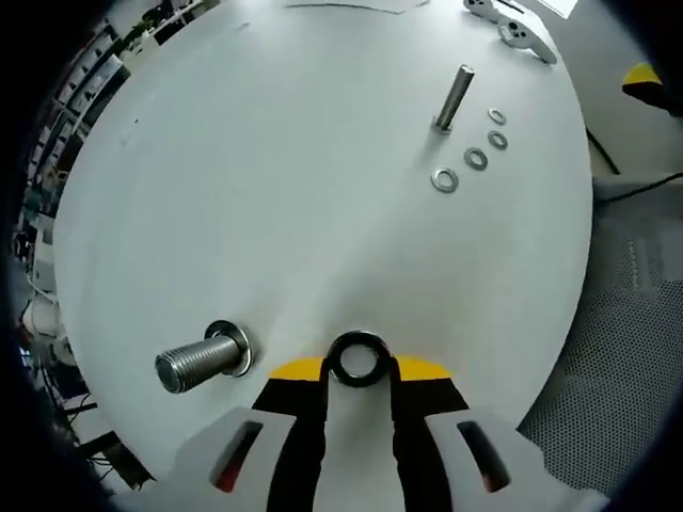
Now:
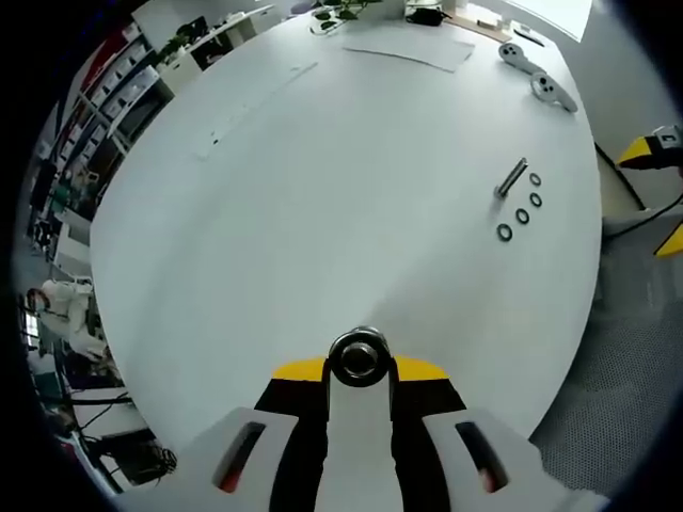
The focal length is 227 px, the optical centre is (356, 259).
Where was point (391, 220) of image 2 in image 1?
[271, 173]
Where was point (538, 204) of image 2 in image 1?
[502, 145]
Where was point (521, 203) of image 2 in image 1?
[474, 142]
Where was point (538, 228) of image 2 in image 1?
[501, 175]
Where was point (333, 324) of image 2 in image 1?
[205, 316]
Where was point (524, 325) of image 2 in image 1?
[480, 321]
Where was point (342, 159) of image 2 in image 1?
[232, 112]
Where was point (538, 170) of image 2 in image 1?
[501, 107]
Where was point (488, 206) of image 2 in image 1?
[422, 145]
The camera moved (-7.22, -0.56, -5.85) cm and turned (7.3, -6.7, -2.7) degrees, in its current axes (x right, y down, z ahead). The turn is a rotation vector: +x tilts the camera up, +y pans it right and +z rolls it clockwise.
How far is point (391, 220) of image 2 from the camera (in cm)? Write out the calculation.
Match in image 1: (271, 173)
Lens distortion: too large to triangulate
Depth: about 21.1 cm
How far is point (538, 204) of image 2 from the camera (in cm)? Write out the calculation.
Match in image 1: (502, 145)
Lens distortion: too large to triangulate
Depth: about 19.5 cm
